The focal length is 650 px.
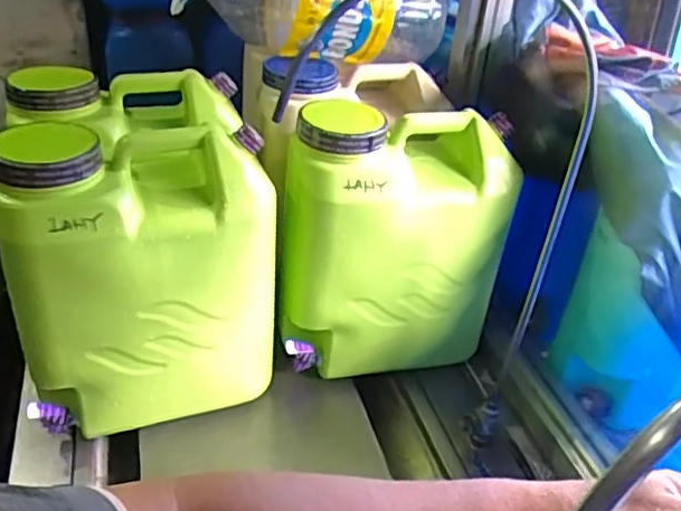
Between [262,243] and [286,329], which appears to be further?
[286,329]

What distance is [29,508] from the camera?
27.9 cm

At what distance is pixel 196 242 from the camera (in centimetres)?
80.1

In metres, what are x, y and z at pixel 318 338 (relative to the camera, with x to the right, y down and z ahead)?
(-0.035, 0.129, 1.030)

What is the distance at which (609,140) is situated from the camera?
3.373 feet

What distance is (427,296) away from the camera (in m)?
1.003

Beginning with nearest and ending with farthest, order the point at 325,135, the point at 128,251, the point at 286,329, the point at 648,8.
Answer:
the point at 128,251, the point at 325,135, the point at 286,329, the point at 648,8

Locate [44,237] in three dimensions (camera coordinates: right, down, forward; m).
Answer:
(-0.336, -0.020, 0.742)

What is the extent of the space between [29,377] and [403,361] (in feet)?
1.838

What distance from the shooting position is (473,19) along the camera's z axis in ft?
3.630

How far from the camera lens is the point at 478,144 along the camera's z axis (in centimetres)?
95.2

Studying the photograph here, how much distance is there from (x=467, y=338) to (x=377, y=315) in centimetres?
18.5

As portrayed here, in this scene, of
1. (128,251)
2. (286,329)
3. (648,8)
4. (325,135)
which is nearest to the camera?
(128,251)

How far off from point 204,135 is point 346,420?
1.698ft

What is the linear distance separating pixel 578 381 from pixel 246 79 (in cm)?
84.9

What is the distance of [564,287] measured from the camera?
1.048m

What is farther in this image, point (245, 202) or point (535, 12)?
point (535, 12)

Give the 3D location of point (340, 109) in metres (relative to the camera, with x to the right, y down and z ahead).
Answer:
(0.000, -0.213, 0.943)

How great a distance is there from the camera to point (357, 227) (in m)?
0.899

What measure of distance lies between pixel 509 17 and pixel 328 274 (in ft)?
1.903

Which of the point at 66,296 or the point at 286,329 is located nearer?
the point at 66,296

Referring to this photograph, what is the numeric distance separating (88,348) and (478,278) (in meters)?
0.571

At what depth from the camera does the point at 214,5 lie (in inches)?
43.69
